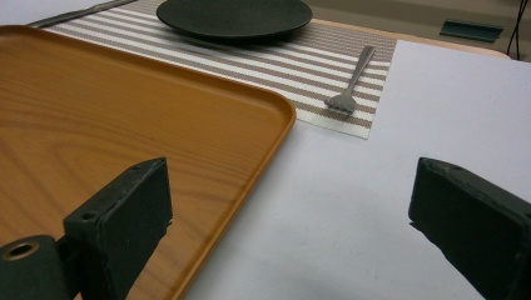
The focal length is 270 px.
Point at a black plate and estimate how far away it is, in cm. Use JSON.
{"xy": [227, 19], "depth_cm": 38.0}
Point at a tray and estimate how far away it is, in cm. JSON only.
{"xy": [105, 109], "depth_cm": 21.8}
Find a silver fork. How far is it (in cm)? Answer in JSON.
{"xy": [342, 101], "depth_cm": 24.4}
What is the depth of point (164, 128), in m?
0.203
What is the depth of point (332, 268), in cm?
13.4
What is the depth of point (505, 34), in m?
1.121
